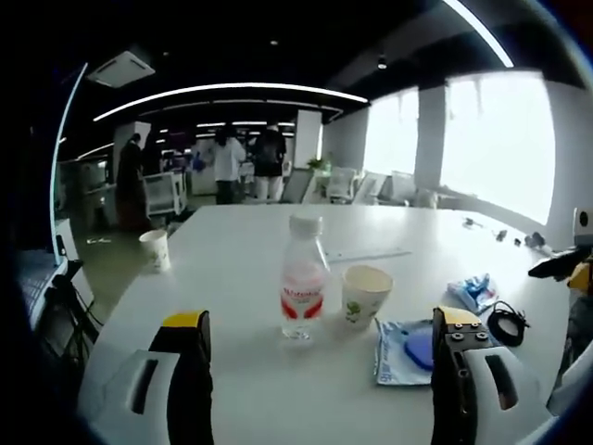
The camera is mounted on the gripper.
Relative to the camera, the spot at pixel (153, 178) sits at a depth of 68.6 in.
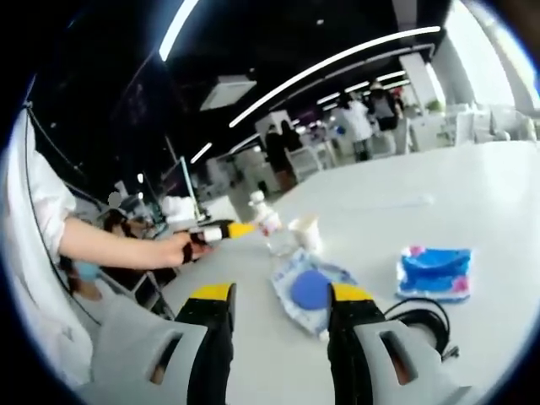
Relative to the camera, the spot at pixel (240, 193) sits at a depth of 191.9 in.
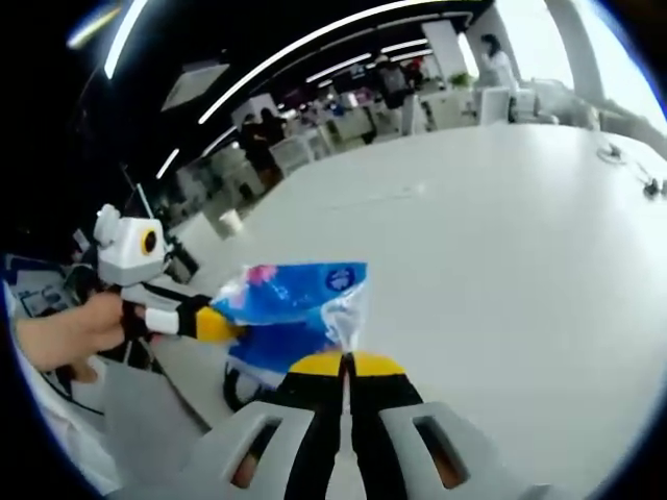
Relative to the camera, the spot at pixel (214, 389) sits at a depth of 10.9 in.
